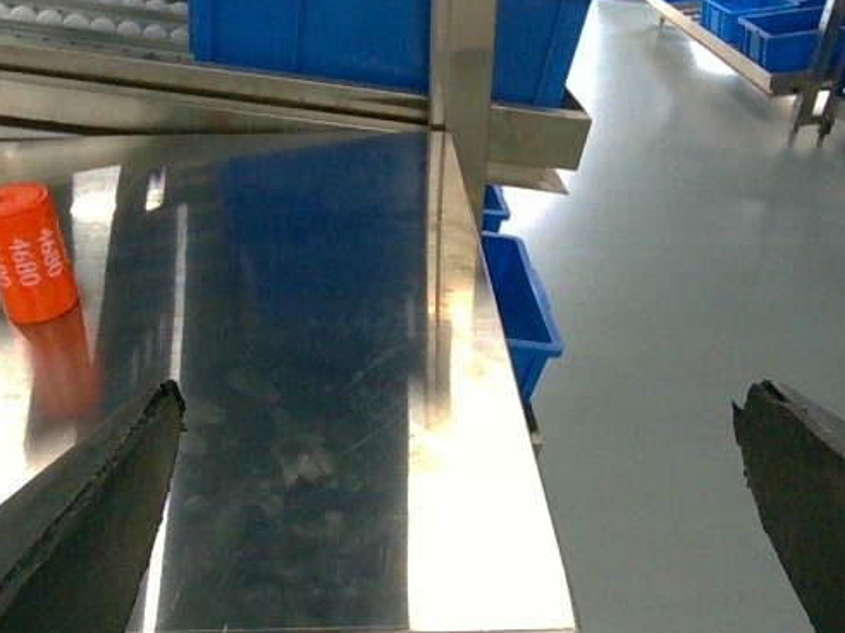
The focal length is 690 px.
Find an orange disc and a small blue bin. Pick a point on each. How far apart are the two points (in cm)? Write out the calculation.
Orange disc: at (14, 221), depth ≈ 42.3 cm
Small blue bin: at (530, 332), depth ≈ 117.5 cm
Gap in the image plane ≈ 50.0 cm
Depth gap = 117.5 − 42.3 = 75.2 cm
Distance = √(gap in the image plane² + depth gap²) = √(50.0² + 75.2²) = 90.3 cm
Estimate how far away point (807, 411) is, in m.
0.091
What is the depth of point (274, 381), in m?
0.415
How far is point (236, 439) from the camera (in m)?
0.372
